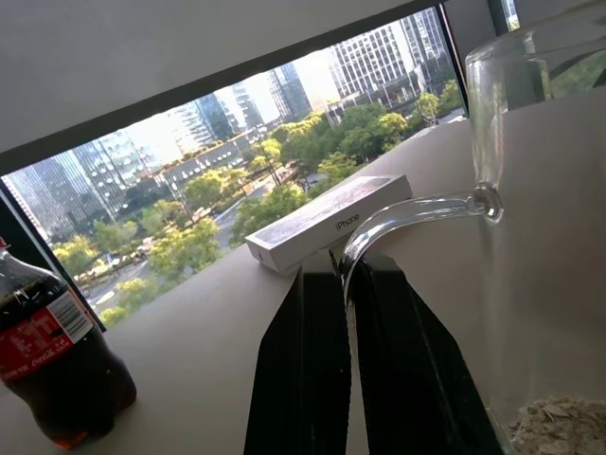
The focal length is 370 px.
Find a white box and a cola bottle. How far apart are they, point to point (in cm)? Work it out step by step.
White box: pixel (327, 220), depth ≈ 38.7 cm
Cola bottle: pixel (58, 364), depth ≈ 22.2 cm
Offset across the image ≈ 19.6 cm
Depth offset = 38.7 − 22.2 = 16.5 cm
Straight-line distance = √(offset across the image² + depth offset²) = √(19.6² + 16.5²) = 25.6 cm
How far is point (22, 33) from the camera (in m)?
0.454
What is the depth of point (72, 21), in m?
0.462
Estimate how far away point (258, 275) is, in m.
0.395
